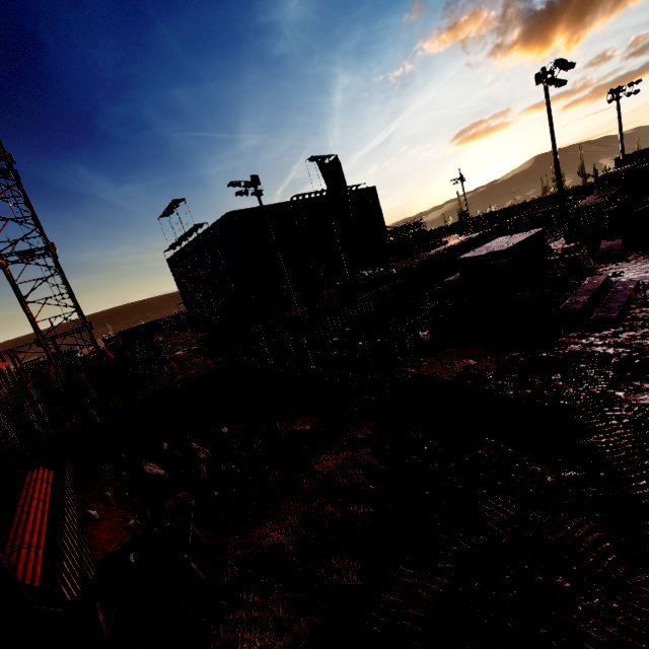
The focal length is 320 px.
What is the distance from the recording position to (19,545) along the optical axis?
718 centimetres

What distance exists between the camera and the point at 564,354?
30.6 feet

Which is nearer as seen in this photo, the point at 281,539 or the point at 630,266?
the point at 281,539

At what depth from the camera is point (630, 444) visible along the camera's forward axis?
575cm

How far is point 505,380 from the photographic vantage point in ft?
29.6

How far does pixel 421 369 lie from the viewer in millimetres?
11156

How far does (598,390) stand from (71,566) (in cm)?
1358

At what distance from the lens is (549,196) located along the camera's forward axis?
203 feet

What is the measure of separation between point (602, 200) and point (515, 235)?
652cm

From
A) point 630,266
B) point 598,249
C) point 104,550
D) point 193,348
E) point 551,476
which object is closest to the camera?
point 551,476

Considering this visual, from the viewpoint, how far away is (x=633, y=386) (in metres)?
7.42

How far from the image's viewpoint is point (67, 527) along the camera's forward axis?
9500 millimetres

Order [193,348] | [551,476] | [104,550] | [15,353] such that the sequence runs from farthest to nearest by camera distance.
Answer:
[193,348]
[15,353]
[104,550]
[551,476]

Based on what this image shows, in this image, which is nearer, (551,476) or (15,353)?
(551,476)

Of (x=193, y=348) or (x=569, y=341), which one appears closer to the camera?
(x=569, y=341)

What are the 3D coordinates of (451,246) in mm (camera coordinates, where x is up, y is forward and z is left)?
(12267, 51312, -20124)

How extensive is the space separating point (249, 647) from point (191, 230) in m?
41.1

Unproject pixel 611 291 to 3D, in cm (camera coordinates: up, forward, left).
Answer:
(119, 1172, -1038)

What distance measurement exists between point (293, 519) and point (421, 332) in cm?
3248

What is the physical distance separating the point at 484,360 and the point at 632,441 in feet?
15.3

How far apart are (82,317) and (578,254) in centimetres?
2732

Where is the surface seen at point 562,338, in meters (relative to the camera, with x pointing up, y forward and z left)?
(-0.43, 10.29, -7.54)

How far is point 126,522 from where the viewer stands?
42.0 feet
